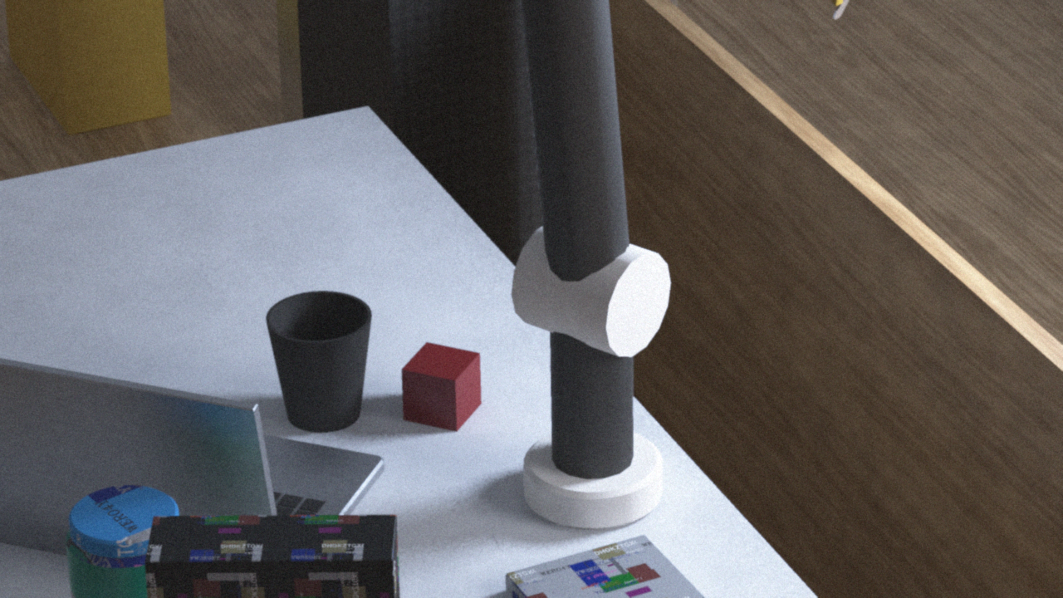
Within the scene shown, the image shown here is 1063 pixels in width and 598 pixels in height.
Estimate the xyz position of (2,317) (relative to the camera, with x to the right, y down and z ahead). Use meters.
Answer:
(-0.463, 0.016, 3.308)

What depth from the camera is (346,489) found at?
3026mm

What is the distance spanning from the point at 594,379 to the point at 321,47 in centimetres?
109.3

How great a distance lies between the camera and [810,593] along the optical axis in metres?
2.905

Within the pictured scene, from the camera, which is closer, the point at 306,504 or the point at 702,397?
the point at 306,504

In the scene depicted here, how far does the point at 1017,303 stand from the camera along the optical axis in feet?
14.900

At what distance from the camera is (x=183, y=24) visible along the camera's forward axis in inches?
207.88

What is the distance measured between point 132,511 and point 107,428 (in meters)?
0.100

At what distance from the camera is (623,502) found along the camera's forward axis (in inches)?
117.30

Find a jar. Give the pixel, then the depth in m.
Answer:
[113,541], 2.744 m

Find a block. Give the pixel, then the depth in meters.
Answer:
(441,386), 3.110 meters

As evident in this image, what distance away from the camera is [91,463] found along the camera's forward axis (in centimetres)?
288.8

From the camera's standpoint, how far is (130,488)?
9.207 feet

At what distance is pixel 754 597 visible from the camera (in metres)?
2.902

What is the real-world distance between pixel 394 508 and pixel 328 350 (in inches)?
5.83

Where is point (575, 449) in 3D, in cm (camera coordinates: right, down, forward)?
(3.5, 11.9, 298.1)

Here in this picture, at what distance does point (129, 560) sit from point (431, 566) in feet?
0.957

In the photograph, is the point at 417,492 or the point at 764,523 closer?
the point at 417,492

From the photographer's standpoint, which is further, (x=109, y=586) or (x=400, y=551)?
(x=400, y=551)
